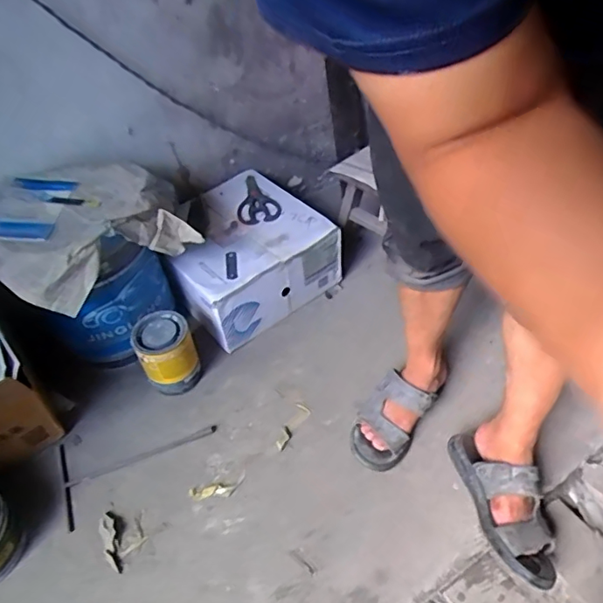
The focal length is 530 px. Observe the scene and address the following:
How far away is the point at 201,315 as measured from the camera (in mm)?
1232

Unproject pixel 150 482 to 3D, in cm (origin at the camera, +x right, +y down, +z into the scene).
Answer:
(-27.3, 32.8, 96.7)

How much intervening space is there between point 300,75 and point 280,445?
0.848 metres

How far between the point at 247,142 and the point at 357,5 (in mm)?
1109

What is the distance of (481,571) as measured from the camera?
81.8 cm

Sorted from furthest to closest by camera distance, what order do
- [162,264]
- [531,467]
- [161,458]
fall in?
1. [162,264]
2. [161,458]
3. [531,467]

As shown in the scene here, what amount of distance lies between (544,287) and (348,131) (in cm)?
126.2

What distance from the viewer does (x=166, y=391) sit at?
3.548ft

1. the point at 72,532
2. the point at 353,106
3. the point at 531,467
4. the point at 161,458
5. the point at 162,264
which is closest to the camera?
the point at 531,467

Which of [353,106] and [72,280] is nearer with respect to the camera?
[72,280]

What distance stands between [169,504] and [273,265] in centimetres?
49.3

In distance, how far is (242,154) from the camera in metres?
1.319

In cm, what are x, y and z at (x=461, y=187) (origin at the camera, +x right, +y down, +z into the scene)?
(8.2, -5.8, 27.3)

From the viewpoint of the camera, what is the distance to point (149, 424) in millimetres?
1053

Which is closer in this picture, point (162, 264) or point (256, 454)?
point (256, 454)

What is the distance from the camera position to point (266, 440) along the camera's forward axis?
100.3 centimetres

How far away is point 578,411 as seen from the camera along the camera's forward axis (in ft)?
3.169

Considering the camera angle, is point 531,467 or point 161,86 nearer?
point 531,467

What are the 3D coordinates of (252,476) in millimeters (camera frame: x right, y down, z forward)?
(-88, 313, 953)

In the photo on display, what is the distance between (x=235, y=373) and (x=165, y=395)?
148 mm

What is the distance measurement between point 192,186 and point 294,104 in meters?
0.322

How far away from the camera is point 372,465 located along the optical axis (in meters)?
0.924

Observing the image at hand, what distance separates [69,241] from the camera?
881mm
